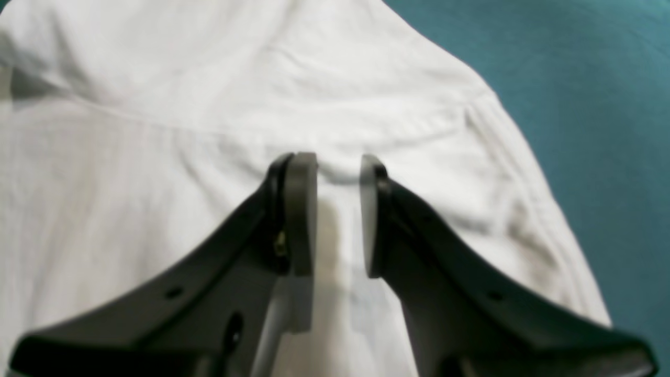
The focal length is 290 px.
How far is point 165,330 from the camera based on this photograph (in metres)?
0.046

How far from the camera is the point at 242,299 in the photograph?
0.235 feet

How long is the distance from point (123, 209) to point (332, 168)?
0.096 meters

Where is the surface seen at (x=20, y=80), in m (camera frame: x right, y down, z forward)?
(-0.164, -0.056, 0.146)

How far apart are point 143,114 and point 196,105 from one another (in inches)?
1.01

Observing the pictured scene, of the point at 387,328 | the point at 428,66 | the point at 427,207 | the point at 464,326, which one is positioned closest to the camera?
the point at 464,326

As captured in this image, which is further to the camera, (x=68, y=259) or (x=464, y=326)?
(x=68, y=259)

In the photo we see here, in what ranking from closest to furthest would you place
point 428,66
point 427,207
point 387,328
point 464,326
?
point 464,326 < point 427,207 < point 387,328 < point 428,66

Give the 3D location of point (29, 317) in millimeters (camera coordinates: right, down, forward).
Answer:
(-125, 53, 115)

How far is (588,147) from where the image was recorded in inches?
5.56

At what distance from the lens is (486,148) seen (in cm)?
13.9

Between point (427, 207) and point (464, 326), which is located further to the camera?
point (427, 207)

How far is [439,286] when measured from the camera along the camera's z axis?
0.064 meters

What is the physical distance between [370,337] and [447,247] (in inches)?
2.56

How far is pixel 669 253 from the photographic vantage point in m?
0.127

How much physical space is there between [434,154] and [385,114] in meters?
0.031

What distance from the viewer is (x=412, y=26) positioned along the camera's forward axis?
0.160 meters

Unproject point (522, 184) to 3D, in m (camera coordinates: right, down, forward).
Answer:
(0.088, -0.002, 0.134)

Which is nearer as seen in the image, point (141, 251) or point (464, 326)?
point (464, 326)

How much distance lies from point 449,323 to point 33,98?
0.211m

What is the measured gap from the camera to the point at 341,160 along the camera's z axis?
0.445 ft

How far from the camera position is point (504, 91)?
0.489 ft

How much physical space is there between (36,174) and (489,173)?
21.4cm
